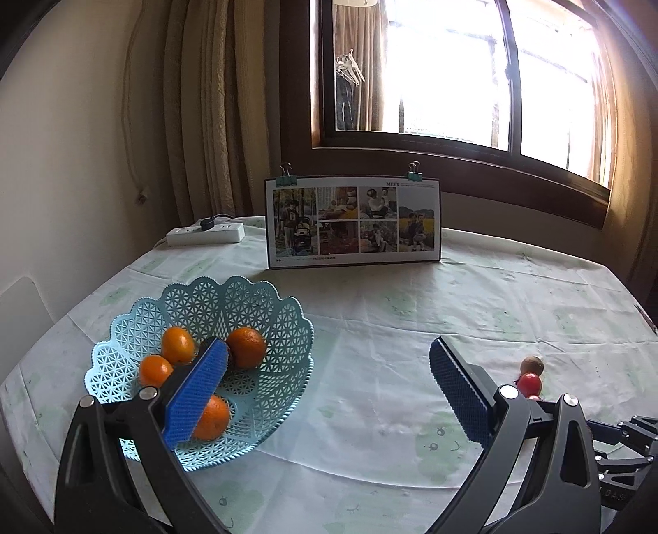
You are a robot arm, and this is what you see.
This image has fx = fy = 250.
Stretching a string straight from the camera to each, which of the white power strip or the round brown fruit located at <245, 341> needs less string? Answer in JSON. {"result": "the round brown fruit"}
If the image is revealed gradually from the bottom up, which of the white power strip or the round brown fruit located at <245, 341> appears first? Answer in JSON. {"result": "the round brown fruit"}
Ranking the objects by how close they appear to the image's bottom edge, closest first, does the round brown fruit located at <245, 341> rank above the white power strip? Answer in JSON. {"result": "yes"}
